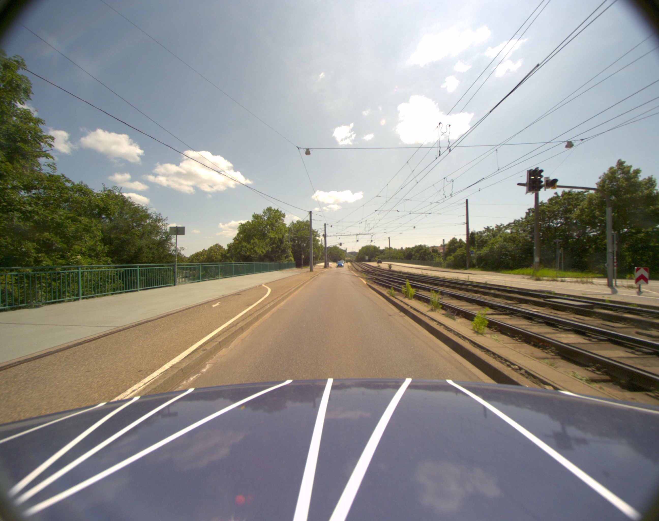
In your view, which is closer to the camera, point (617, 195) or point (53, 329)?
point (53, 329)

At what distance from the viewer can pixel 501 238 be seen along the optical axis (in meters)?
32.3

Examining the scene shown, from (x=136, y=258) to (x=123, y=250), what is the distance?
187 cm

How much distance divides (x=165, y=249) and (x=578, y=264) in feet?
187

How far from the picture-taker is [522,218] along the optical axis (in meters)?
37.3

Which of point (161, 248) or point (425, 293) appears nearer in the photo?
point (425, 293)

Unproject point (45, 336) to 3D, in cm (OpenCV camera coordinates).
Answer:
(-643, 166, 521)

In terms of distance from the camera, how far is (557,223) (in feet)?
100

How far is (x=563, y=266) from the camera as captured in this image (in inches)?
987

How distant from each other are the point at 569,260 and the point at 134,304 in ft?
137

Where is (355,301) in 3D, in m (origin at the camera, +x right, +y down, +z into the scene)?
(1.02, 1.56, 9.54)

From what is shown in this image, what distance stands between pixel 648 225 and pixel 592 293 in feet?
73.9

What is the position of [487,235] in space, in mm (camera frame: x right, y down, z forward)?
(26510, -4609, 39307)

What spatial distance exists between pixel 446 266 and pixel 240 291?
41.6 metres

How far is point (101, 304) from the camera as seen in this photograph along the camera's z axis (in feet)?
28.8

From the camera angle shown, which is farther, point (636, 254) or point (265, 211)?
point (265, 211)

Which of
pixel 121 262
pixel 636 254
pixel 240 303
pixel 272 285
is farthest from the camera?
pixel 121 262

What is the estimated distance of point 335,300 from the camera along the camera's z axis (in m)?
9.63

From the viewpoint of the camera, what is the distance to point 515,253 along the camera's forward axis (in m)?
32.4

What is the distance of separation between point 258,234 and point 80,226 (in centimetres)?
4303

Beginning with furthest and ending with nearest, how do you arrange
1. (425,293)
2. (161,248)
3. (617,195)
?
1. (161,248)
2. (617,195)
3. (425,293)

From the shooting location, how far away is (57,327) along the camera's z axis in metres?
5.93

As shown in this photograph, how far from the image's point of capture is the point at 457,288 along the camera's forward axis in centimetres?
1240
